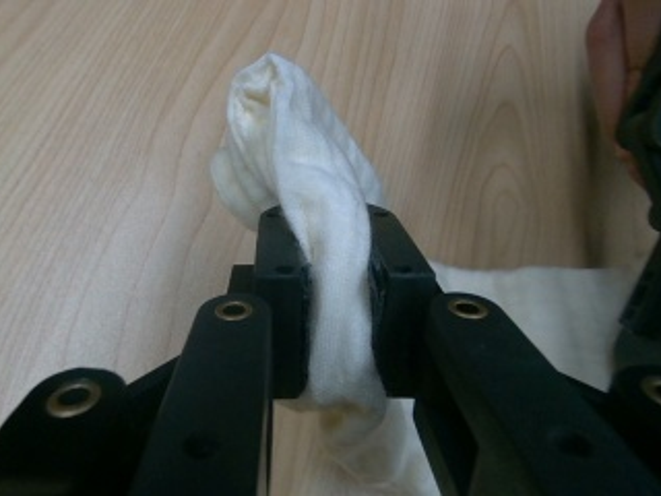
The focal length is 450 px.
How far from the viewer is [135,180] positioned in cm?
16.5

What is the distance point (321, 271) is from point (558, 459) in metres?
0.053

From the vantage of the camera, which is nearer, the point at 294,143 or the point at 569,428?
the point at 569,428

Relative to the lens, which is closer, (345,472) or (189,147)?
(345,472)

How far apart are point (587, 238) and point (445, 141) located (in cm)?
6.8

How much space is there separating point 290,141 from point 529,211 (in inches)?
4.78

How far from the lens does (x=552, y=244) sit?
0.594 feet

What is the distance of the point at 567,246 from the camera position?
7.15 inches

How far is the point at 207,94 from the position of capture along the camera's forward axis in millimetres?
188

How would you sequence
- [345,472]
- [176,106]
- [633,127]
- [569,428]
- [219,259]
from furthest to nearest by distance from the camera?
[176,106] → [219,259] → [345,472] → [633,127] → [569,428]

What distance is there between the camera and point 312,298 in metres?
0.091

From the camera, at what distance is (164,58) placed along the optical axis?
194mm

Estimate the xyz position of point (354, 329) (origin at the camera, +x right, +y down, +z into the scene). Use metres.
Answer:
(0.004, 0.016, 0.089)

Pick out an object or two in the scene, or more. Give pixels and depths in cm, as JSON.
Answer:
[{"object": "cloth", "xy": [308, 207], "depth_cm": 9.8}]

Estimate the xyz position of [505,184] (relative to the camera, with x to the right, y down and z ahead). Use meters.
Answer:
(0.071, -0.026, 0.191)

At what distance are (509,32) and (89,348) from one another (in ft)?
0.792

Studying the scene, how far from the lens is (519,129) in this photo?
0.678ft

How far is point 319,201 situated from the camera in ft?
0.322
